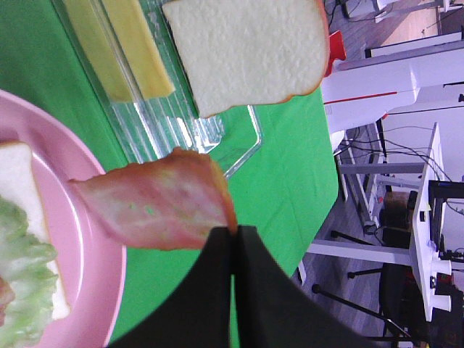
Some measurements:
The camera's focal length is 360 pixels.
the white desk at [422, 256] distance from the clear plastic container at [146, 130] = 158.0 centimeters
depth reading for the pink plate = 23.5 centimeters
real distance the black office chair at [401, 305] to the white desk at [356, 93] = 131.1 centimeters
